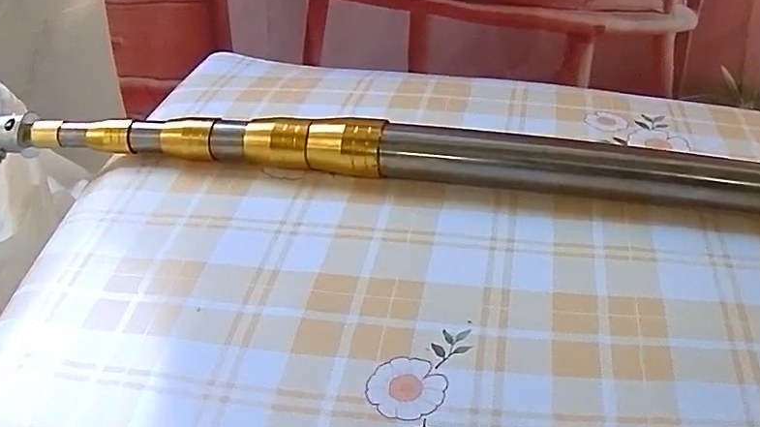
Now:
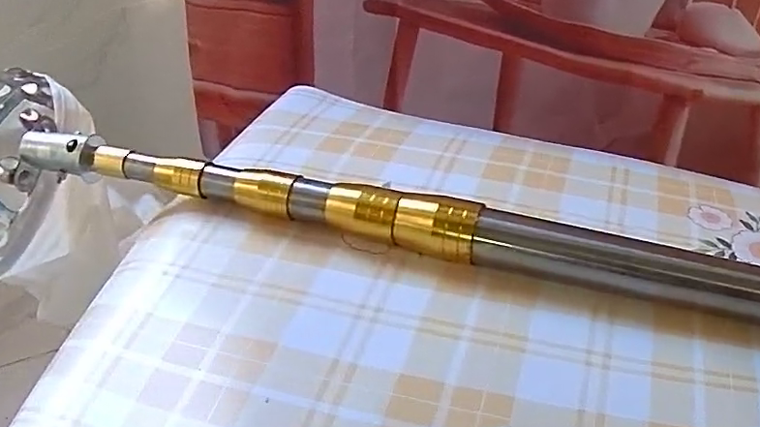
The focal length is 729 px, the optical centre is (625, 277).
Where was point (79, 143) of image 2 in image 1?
[16, 121]
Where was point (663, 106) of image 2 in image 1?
[569, 45]
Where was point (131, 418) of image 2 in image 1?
[77, 346]
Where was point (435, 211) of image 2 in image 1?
[342, 131]
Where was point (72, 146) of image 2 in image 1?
[9, 125]
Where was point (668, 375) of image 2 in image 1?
[569, 251]
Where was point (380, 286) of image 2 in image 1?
[297, 204]
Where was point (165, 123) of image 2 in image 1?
hidden
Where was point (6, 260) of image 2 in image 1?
out of view
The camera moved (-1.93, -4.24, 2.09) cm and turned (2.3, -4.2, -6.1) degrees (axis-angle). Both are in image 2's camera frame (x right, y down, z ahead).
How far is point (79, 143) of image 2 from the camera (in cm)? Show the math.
Same point in image 1: (16, 121)
Lens distortion: too large to triangulate
Estimated depth: about 33.6 cm
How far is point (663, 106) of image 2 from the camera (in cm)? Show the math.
Same point in image 1: (569, 45)
Lens distortion: too large to triangulate
Estimated depth: about 72.9 cm
